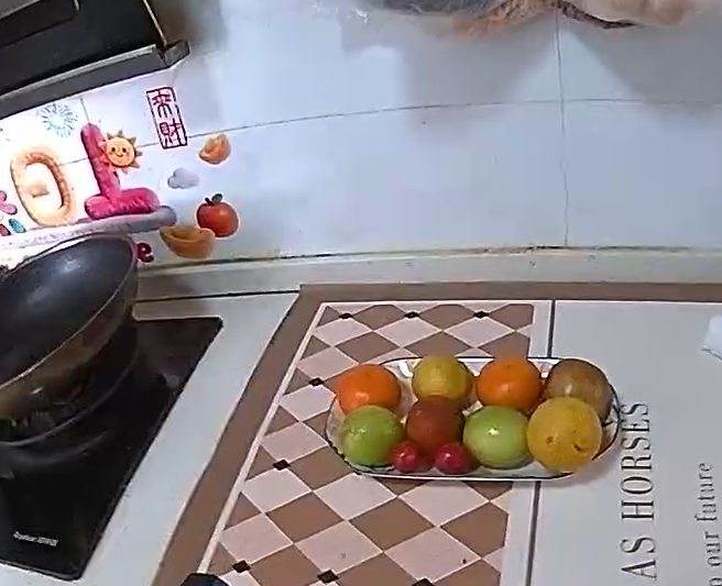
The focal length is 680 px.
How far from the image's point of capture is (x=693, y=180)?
696 mm

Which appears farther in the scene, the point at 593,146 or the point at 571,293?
the point at 571,293

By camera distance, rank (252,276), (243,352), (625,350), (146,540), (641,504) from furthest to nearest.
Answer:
(252,276), (243,352), (625,350), (146,540), (641,504)

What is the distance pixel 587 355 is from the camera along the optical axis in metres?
0.692

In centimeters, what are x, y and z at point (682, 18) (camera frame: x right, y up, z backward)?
(26.7, 25.3, -51.5)

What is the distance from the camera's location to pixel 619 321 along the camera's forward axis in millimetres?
728

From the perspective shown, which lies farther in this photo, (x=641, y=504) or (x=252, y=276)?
(x=252, y=276)

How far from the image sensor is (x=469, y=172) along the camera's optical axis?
30.40 inches

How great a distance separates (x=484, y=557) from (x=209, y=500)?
0.280 metres

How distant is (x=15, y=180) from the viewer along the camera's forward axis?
0.946 m

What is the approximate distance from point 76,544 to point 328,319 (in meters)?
0.404

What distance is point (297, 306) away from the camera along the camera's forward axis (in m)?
0.887

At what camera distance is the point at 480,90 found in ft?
2.332

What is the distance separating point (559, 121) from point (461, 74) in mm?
118

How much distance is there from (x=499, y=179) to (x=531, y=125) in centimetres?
7.9

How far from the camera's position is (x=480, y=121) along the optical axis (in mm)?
732

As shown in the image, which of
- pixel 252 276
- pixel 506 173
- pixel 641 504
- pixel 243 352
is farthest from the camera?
pixel 252 276

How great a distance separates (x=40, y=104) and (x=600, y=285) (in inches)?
28.49

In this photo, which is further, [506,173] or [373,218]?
[373,218]

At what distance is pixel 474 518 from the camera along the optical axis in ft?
1.812

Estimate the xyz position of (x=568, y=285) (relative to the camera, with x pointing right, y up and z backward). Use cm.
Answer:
(25.1, 1.2, -80.3)

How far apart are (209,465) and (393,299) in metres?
0.314

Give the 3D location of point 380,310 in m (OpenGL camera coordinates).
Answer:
(0.024, -0.022, -0.840)
